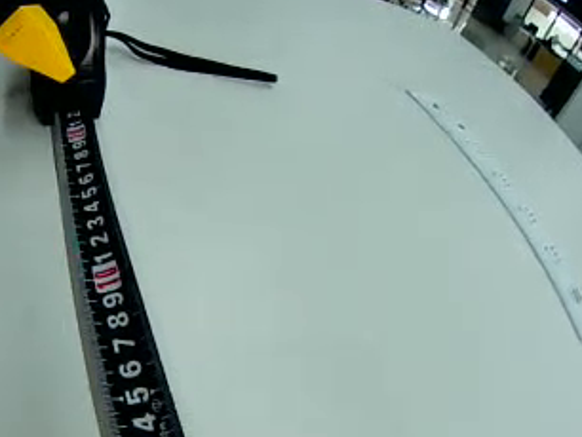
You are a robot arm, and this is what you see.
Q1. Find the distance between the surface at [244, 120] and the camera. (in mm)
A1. I'd estimate 261 mm.

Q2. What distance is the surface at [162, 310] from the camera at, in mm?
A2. That's 151 mm.

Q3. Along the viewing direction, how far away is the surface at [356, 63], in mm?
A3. 413 mm.

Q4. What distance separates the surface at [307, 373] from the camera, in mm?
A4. Looks like 156 mm.

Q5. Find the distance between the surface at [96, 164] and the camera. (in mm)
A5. Estimated at 181 mm.

